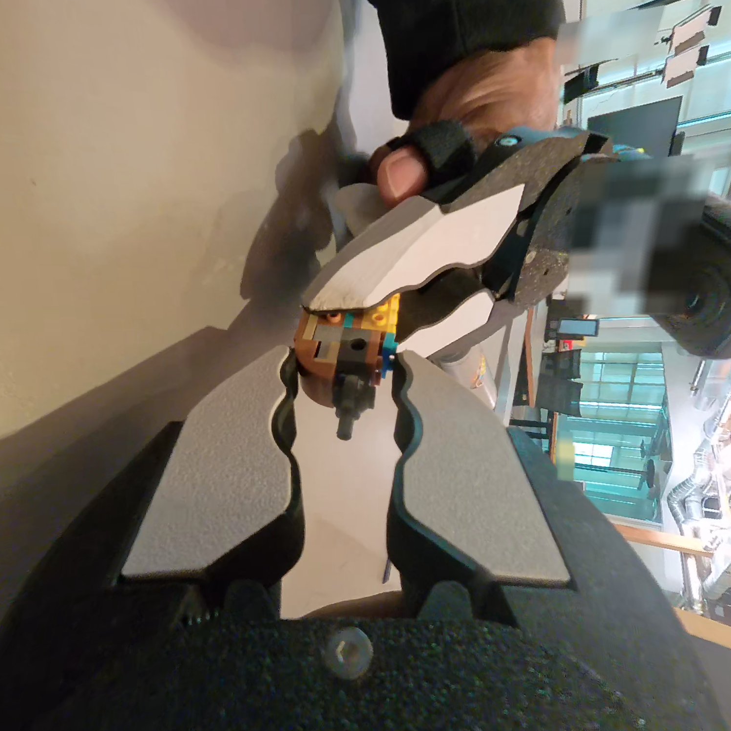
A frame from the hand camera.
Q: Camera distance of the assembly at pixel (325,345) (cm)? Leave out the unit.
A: 13.3
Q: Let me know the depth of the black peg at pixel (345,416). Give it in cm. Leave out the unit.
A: 12.4
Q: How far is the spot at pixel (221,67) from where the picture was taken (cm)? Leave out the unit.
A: 14.5
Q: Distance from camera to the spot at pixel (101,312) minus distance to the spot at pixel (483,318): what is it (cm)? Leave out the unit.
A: -9.1
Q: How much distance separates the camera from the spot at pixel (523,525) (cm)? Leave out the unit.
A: 7.1
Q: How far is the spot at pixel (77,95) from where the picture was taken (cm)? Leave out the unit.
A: 10.3
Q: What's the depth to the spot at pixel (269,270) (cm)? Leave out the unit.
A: 16.9
